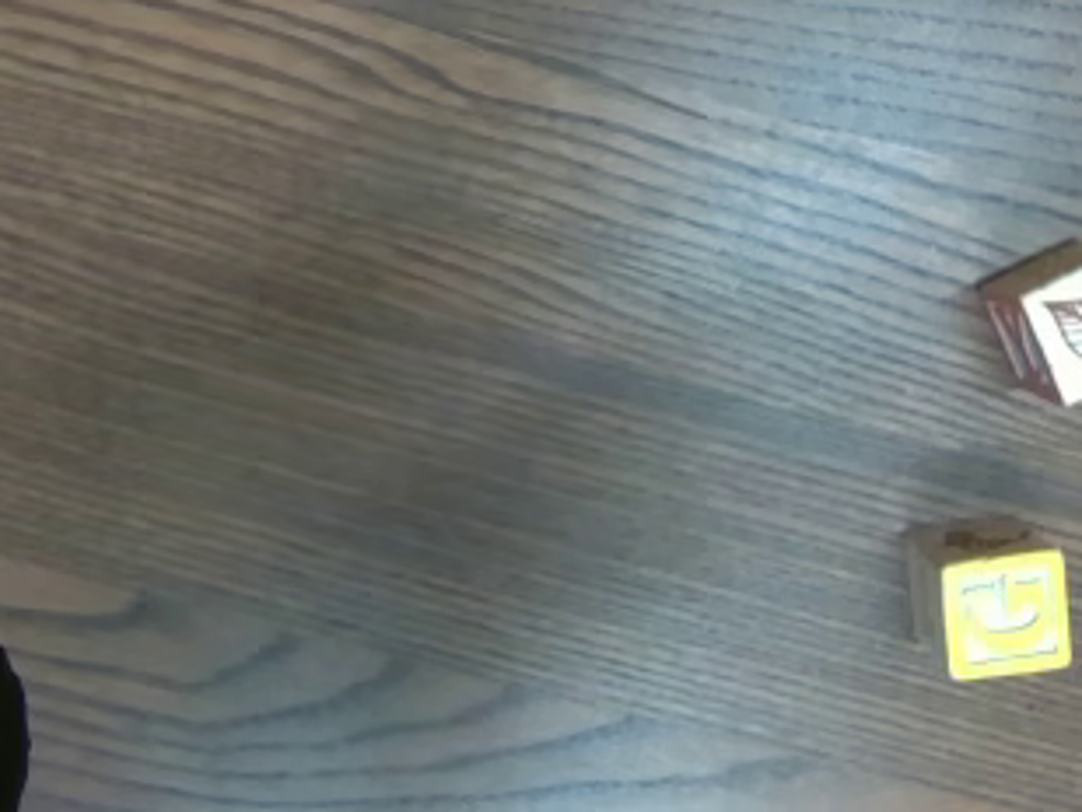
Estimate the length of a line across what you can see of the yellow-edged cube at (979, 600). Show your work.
Real span ≈ 3.5 cm
Edge pixels: (915, 606), (1065, 594)
Span in pixels = √((1065 − 915)² + (606 − 594)²) = 150 px
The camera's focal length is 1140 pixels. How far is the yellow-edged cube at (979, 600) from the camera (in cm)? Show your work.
Distance = focal length × real span ÷ span in pixels = 1140 × 3.5 ÷ 150 = 26.6 cm
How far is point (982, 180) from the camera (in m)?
0.295
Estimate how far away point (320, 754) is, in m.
0.304
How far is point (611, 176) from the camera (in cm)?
29.3
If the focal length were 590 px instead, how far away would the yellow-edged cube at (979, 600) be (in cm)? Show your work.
Distance = focal length × real span ÷ span in pixels = 590 × 3.5 ÷ 150 = 13.8 cm
